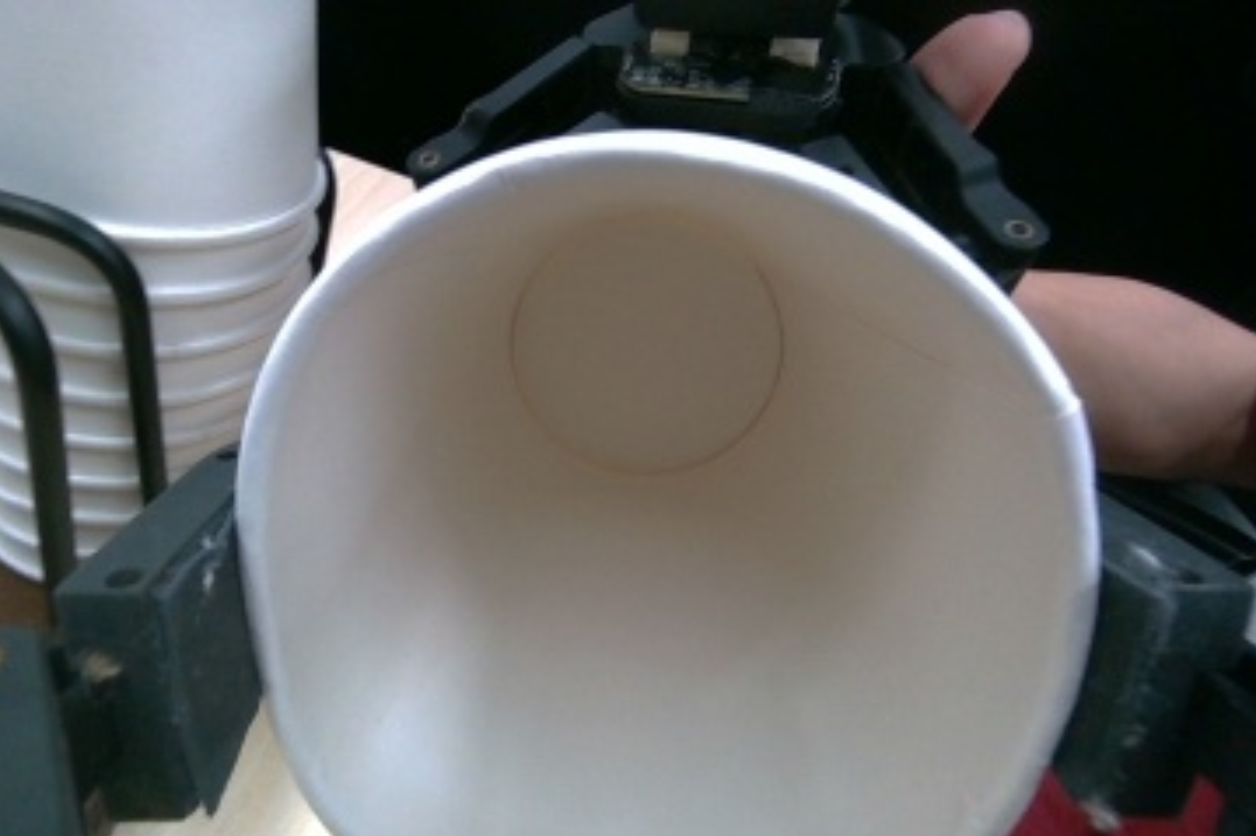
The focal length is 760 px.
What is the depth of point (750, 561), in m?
0.120
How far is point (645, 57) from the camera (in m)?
0.180
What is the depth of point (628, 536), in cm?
13.8
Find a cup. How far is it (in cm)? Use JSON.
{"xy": [652, 526], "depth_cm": 14.0}
